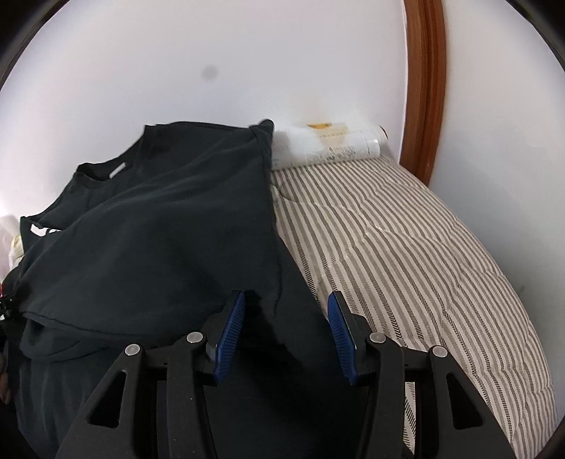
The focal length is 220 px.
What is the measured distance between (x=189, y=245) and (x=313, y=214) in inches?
4.98

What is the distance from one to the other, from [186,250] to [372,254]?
146mm

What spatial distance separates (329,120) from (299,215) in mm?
223

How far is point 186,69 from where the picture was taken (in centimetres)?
22.7

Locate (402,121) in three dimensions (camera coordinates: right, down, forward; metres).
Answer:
(0.234, -0.245, 0.343)

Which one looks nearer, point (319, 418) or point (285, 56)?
point (319, 418)

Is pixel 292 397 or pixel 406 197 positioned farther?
pixel 406 197

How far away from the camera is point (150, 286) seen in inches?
4.83

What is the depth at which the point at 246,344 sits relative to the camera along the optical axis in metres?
0.110

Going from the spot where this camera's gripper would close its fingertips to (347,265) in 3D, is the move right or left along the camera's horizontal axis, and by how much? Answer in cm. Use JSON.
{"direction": "right", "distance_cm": 4.8}

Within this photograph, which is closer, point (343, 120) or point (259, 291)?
point (259, 291)

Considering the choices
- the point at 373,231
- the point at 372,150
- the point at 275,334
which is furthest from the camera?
the point at 372,150

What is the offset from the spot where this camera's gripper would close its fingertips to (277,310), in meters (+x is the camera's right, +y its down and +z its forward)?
(-0.006, 0.002, -0.009)

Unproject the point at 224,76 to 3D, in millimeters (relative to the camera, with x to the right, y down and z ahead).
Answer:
(-94, -255, 252)

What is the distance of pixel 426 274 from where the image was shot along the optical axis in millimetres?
153

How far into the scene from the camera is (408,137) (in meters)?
0.343

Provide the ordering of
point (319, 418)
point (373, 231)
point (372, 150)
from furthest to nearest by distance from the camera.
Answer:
point (372, 150), point (373, 231), point (319, 418)

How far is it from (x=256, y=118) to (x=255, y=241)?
0.837 ft

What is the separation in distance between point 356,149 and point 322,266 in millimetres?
233

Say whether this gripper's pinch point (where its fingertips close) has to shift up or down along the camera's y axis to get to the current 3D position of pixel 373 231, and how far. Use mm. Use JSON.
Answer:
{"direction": "up", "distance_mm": 47}

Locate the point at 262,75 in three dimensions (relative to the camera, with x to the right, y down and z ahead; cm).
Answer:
(-3.7, -25.9, 26.4)

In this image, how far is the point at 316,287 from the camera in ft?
0.514

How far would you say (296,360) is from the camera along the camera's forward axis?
3.99 inches

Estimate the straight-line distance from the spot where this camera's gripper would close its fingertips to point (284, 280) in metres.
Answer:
0.014

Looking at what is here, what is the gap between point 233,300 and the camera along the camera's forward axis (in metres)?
0.100

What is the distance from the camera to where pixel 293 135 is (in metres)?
0.299

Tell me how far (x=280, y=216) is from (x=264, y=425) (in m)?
0.183
